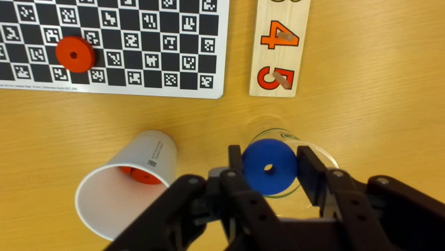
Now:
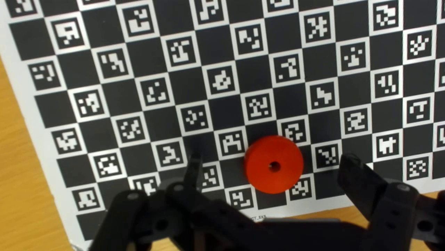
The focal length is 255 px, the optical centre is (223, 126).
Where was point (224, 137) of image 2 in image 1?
[46, 30]
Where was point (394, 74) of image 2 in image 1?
[154, 15]
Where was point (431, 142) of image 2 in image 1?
[179, 65]
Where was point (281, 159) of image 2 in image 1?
[77, 51]
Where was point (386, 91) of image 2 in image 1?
[149, 25]
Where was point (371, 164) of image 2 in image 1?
[142, 70]
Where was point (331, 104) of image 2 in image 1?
[115, 25]
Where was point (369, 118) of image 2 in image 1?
[139, 40]
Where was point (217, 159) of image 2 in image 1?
[42, 44]
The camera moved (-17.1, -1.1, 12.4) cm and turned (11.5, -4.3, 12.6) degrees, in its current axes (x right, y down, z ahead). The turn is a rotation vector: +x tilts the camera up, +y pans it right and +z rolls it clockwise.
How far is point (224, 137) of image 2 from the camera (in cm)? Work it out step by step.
Match in image 1: (46, 30)
Lens distortion: small
With the camera's turn undone = (46, 30) rotated by (-11.5, 4.3, -12.6) degrees = (69, 122)
Disparity in x = 69 − 224 = -155 px
Pixels from centre = 69 − 223 = -154 px
Depth = (focal length × move right − pixels from centre × move ahead) / disparity = (255 × (-17.1) − (-154) × 12.4) / (-155) = (-4360.5 − (-1909.6)) / (-155) = -2450.9 / (-155) = 15.8 cm
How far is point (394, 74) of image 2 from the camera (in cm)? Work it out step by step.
Match in image 1: (154, 15)
Lens distortion: small
With the camera's turn undone = (154, 15) rotated by (-11.5, 4.3, -12.6) degrees = (162, 87)
Disparity in x = 162 − 394 = -232 px
Pixels from centre = 162 − 223 = -61 px
Depth = (focal length × move right − pixels from centre × move ahead) / disparity = (255 × (-17.1) − (-61) × 12.4) / (-232) = (-4360.5 − (-756.4)) / (-232) = -3604.1 / (-232) = 15.5 cm
